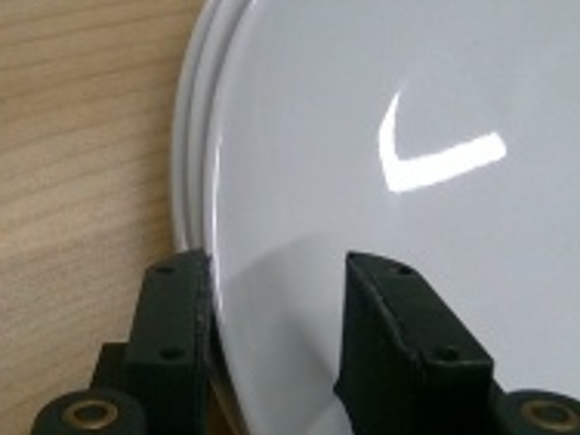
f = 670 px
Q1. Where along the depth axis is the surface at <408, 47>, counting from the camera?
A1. It's roughly 0.152 m from the lens.

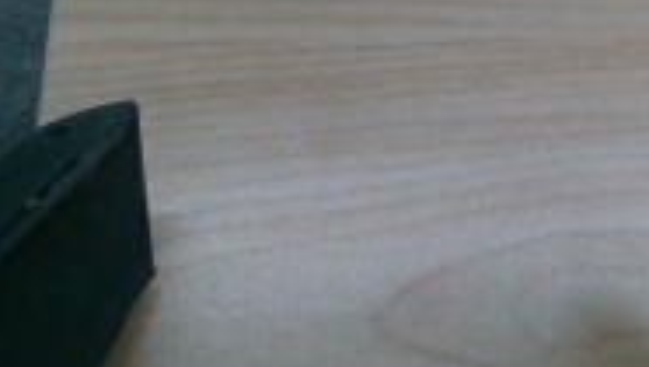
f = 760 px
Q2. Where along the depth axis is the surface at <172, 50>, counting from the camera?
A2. It's roughly 0.122 m from the lens.

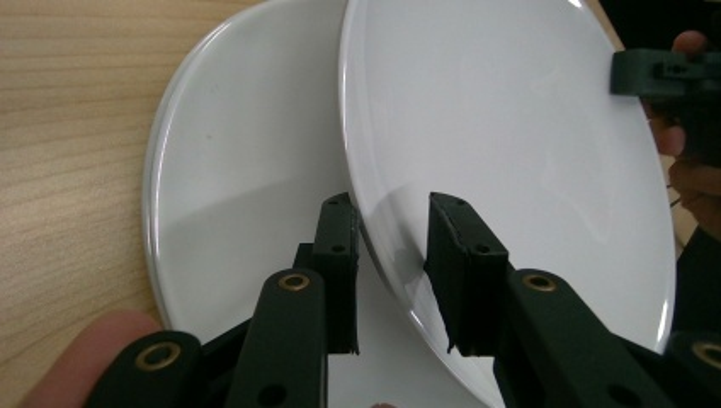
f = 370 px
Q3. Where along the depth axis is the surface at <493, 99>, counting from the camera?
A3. It's roughly 0.174 m from the lens.

